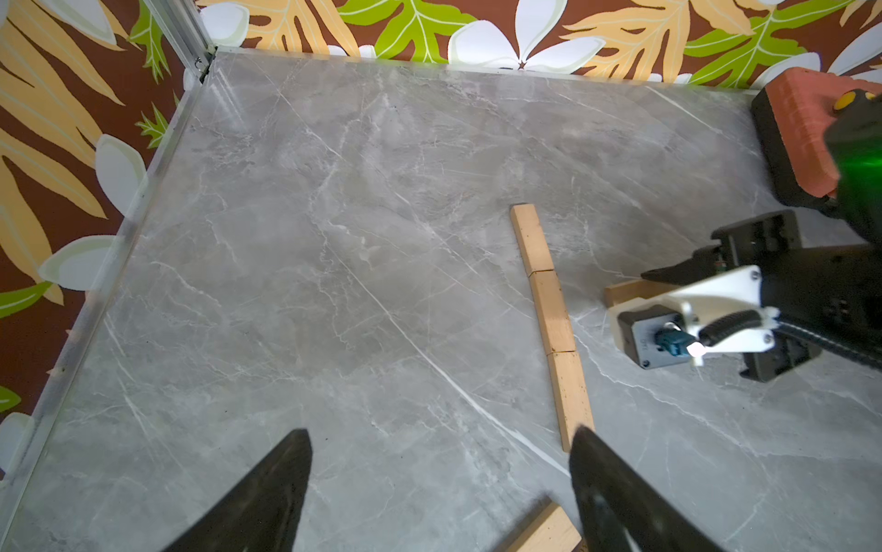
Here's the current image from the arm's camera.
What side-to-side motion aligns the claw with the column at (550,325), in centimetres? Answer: Right: 10.4 centimetres
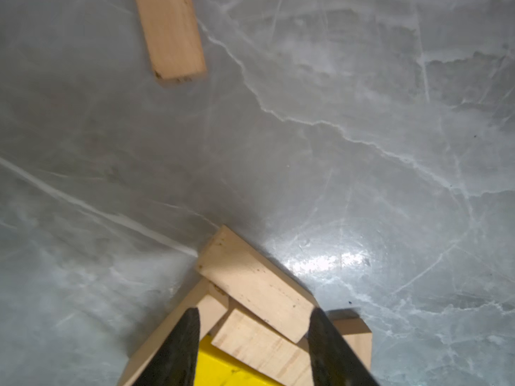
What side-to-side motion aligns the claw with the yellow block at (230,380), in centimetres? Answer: Left: 1.3 centimetres
